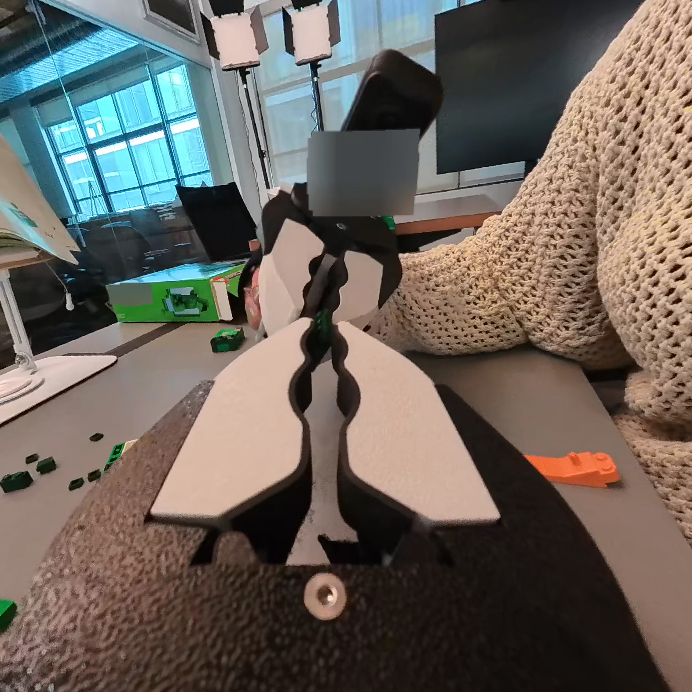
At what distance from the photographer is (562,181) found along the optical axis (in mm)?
304

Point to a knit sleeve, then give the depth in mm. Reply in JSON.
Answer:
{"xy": [584, 247], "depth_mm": 303}

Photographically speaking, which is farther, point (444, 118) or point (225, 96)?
point (225, 96)

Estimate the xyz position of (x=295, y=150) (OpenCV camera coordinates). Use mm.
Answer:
(-639, -2361, 4287)

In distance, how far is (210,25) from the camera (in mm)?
1789

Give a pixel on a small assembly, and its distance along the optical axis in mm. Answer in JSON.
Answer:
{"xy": [226, 338], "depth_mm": 462}

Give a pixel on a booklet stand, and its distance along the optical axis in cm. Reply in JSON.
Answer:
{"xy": [16, 319], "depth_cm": 44.7}

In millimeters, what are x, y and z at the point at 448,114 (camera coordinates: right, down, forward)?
(704, -1637, 2589)

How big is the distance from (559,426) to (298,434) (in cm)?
23.9

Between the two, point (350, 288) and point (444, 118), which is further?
point (444, 118)

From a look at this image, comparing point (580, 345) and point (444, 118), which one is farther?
point (444, 118)

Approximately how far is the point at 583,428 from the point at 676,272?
0.109 meters

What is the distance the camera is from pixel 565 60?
2.344 metres

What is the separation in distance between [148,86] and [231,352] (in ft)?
18.097

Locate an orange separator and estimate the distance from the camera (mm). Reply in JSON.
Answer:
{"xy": [571, 469], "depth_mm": 207}

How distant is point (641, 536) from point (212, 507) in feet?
0.671

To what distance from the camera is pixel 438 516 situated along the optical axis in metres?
0.065

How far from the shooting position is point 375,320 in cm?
35.2

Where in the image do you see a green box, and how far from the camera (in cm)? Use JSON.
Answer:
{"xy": [173, 298], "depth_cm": 60.9}

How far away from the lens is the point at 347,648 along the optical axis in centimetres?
4.4

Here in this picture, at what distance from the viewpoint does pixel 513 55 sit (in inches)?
94.21

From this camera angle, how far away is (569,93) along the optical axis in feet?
7.880
